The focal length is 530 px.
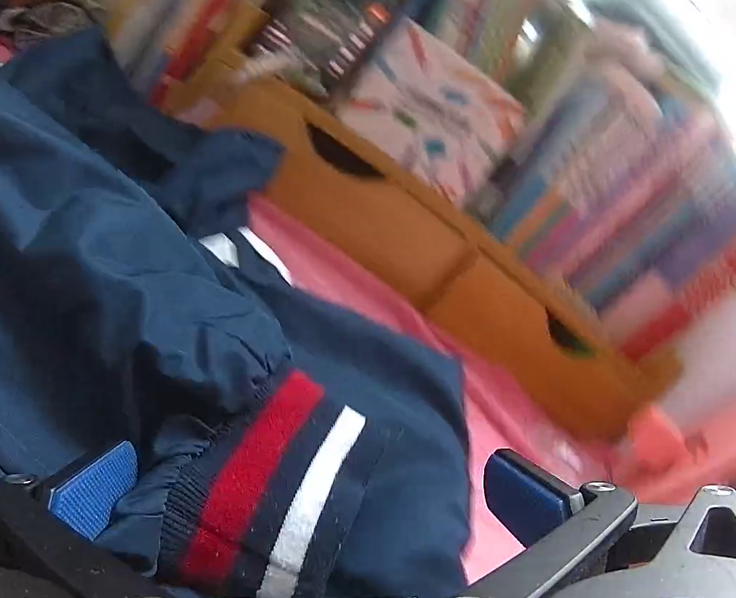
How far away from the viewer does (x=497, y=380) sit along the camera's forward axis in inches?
15.66

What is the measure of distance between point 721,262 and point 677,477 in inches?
9.04

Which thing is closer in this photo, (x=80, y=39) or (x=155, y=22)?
(x=80, y=39)

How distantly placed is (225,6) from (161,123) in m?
0.12

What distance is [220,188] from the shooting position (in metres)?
0.25

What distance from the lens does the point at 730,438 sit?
333 mm

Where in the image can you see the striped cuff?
(274, 478)

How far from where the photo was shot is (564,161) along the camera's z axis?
1.347 ft

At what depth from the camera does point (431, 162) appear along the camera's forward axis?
0.39 metres

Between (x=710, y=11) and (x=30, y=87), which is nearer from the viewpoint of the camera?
(x=30, y=87)

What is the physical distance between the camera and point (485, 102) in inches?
14.72

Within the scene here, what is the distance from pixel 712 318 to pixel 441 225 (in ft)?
0.99

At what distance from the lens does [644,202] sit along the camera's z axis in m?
0.42

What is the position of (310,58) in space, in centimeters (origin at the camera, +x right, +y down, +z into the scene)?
(-4.0, -18.0, 37.8)

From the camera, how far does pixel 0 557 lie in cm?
6.6

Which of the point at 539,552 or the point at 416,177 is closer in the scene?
the point at 539,552

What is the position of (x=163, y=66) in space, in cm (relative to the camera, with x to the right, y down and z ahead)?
(-15.5, -18.3, 37.6)

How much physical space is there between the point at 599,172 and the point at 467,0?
0.585 ft
